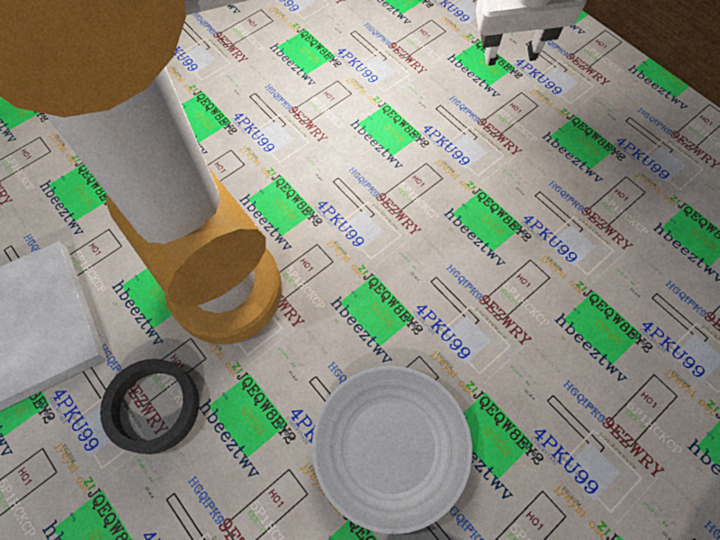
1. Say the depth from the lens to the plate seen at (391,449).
Approx. 57 cm.
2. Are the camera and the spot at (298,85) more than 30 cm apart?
Yep.
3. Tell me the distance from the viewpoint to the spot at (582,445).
Approx. 58 cm.
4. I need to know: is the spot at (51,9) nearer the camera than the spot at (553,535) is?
Yep.
